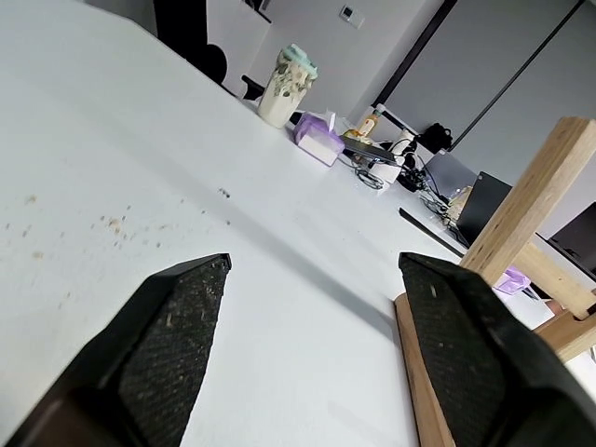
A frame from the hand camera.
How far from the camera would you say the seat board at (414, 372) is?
Somewhere near 0.232 metres.
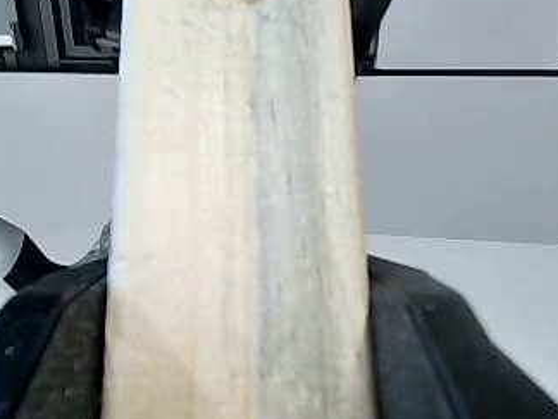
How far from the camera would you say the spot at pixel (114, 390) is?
Somewhere near 0.074 metres.
